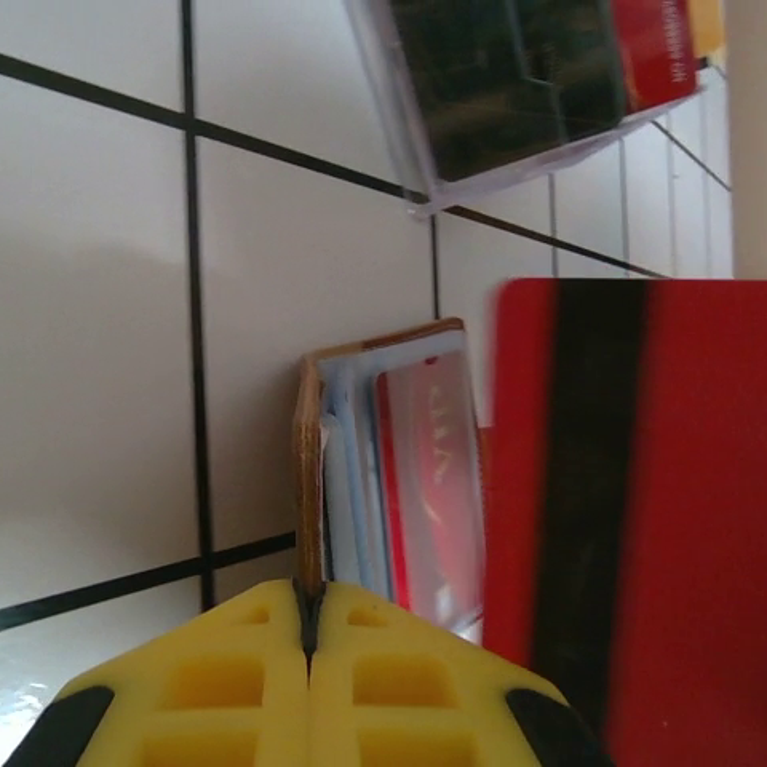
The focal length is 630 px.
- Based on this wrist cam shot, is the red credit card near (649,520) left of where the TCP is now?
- No.
